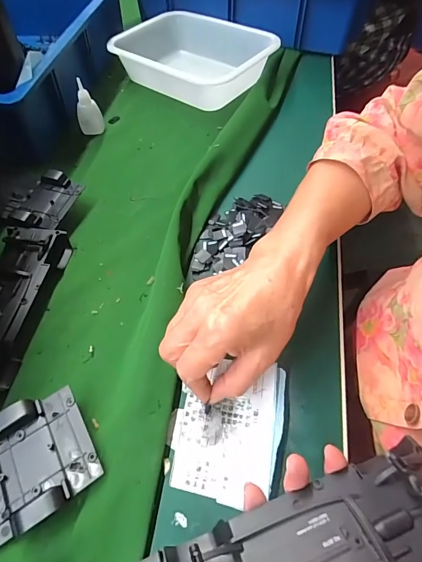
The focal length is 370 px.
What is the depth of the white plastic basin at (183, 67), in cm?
62.7
